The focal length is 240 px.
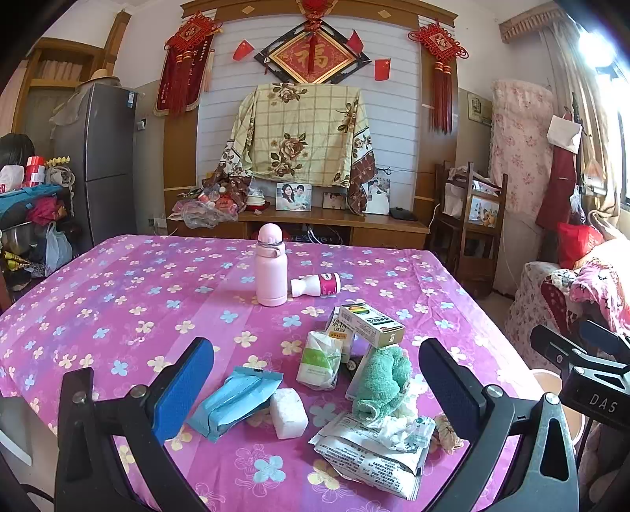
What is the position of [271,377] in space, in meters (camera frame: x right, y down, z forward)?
(-0.053, 0.133, 0.277)

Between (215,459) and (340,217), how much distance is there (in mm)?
1514

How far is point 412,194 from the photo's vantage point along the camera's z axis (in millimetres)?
1719

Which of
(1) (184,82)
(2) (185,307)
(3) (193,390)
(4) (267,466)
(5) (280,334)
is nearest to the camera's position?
(3) (193,390)

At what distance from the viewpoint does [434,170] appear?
5.306 feet

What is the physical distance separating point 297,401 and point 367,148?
1.60m

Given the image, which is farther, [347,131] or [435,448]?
[347,131]

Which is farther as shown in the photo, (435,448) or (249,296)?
(249,296)

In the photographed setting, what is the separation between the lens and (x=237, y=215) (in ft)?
4.65

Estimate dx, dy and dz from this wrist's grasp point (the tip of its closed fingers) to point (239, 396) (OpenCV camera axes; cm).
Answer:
(-8.7, 11.1, 11.5)

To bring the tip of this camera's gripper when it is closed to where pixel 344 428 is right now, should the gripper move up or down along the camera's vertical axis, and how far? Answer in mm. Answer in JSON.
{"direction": "down", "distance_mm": 145}

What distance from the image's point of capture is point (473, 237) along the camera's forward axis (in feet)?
4.50

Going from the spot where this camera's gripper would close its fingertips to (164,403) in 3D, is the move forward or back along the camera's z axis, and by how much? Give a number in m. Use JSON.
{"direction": "back", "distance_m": 0.069}

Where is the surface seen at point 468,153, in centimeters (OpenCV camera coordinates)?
(127.9, -97.4, 152.7)

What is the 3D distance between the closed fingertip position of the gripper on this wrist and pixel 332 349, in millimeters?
207

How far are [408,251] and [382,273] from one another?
264 mm

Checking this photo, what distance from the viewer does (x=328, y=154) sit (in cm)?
152.0

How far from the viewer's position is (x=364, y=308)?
0.38 metres

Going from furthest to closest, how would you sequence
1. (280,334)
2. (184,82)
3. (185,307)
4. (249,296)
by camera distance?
1. (184,82)
2. (249,296)
3. (185,307)
4. (280,334)

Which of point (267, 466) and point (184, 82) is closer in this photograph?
point (267, 466)

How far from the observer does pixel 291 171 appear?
1.59 metres

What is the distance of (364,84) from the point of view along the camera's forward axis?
137.9 cm

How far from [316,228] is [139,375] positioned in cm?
147.3

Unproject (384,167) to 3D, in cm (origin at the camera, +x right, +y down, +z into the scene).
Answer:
(52.6, -76.9, 164.6)

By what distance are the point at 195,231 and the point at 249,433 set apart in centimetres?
149.6

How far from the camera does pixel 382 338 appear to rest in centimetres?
30.7

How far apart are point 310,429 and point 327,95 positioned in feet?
5.78
